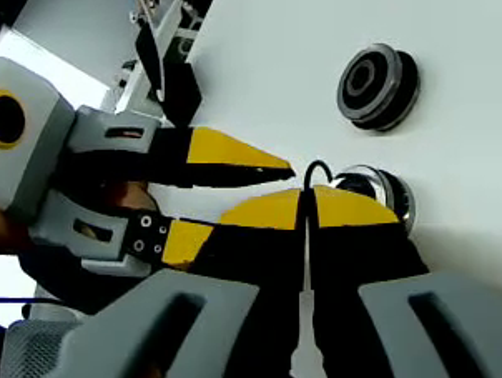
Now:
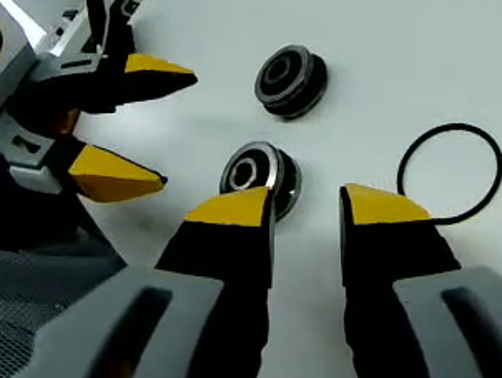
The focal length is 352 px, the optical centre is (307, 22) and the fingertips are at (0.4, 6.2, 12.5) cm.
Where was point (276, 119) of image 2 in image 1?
[370, 134]
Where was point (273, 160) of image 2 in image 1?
[377, 183]
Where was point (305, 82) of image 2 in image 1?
[396, 85]
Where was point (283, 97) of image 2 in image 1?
[374, 108]
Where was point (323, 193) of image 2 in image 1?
[439, 212]
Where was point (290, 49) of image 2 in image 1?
[369, 50]
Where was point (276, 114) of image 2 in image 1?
[369, 128]
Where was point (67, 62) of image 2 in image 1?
[112, 128]
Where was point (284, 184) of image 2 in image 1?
[396, 208]
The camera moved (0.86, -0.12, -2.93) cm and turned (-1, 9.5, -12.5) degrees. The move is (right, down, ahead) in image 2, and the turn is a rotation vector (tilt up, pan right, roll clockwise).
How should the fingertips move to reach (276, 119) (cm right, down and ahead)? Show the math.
In image 1: (370, 134)
Lens distortion: too large to triangulate
Depth by eye ≈ 20.6 cm
Right of the camera = (x - centre x) × depth / focal length = (276 - 307) × 20.6 / 352 = -1.8 cm
Down from the camera = (y - centre y) × depth / focal length = (119 - 22) × 20.6 / 352 = 5.7 cm
From the fingertips = (right, down, depth) - fingertips = (-1.8, 5.7, 20.6) - (0.4, 6.2, 12.5) = (-2.2, -0.5, 8.1) cm
Between the fingers? no
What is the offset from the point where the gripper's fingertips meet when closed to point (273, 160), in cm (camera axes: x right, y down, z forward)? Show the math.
In image 1: (377, 183)
Lens distortion: too large to triangulate
Depth by eye ≈ 15.9 cm
Right of the camera ≈ -1.6 cm
Down from the camera ≈ 6.6 cm
From the fingertips = (right, down, depth) - fingertips = (-1.6, 6.6, 15.9) - (0.4, 6.2, 12.5) = (-2.0, 0.4, 3.4) cm
Between the fingers? no
